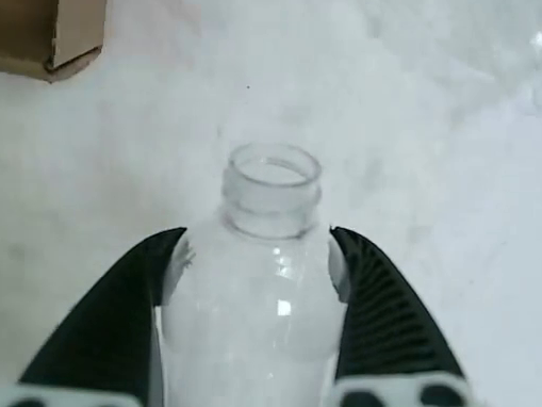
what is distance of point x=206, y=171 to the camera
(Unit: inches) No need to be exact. 8 in, roughly.
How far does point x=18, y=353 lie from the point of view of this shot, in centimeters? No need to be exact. Its depth is about 25 cm.
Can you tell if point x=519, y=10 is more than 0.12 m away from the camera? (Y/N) Y.
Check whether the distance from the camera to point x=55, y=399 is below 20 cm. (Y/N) Y.
